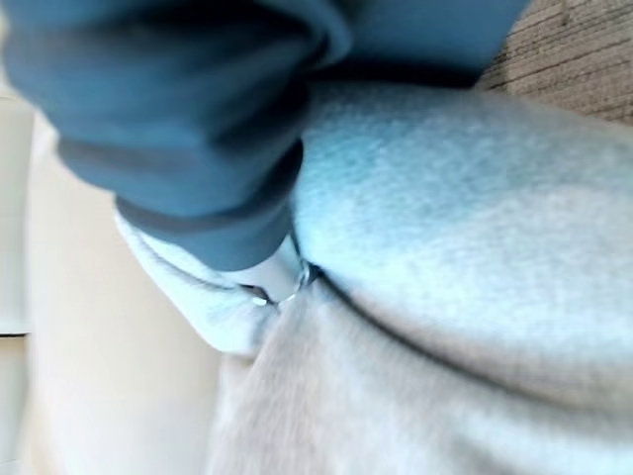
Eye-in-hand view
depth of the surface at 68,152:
0.062 meters
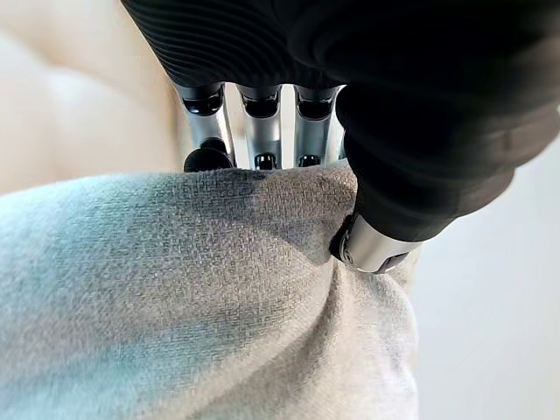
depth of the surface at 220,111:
0.126 meters
